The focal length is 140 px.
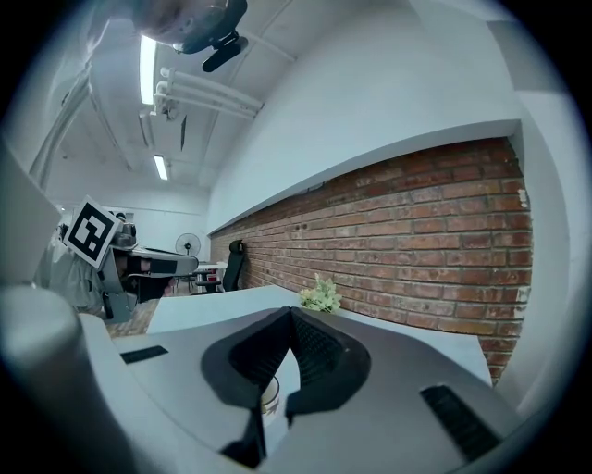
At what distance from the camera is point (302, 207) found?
914 mm

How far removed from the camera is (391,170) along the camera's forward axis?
0.488 metres

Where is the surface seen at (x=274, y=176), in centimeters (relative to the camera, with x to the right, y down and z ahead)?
(-14.3, -43.8, 95.4)

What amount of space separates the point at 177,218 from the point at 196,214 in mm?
626

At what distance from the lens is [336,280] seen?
67.7cm

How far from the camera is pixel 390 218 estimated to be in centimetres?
49.7

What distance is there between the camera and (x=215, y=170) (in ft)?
10.896

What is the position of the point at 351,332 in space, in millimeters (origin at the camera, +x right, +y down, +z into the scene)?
(34, 57, 69)

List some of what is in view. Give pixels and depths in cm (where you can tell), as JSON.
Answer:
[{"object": "brick wall", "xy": [416, 242], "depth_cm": 41.6}, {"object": "cup", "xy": [269, 397]}]

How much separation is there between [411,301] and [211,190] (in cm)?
499.4

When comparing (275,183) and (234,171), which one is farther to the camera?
(234,171)

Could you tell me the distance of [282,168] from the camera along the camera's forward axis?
0.876 m

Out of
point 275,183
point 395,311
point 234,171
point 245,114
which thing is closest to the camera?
point 395,311

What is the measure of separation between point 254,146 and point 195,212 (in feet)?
12.177

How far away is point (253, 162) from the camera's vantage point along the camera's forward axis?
1299 mm

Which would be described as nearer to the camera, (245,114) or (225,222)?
(245,114)

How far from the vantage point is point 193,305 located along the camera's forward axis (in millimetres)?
579

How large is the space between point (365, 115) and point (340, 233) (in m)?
0.553
